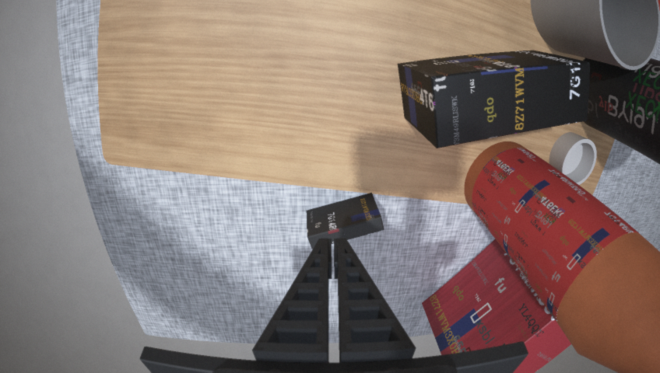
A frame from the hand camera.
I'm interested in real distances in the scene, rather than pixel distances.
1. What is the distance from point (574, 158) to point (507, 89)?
6.2 inches.
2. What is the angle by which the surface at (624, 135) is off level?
89 deg.
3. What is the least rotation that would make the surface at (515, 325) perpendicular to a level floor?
0 deg.
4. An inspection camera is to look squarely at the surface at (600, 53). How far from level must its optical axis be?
0 deg.
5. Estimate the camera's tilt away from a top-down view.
27 deg.
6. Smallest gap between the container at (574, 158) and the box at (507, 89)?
1.9 inches.
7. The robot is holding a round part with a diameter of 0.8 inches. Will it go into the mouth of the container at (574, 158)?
Yes.
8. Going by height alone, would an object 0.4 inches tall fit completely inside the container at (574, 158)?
Yes.
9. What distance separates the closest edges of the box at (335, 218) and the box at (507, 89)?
2.4 inches.
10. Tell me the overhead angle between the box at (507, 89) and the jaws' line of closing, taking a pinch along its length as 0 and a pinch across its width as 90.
10 deg.
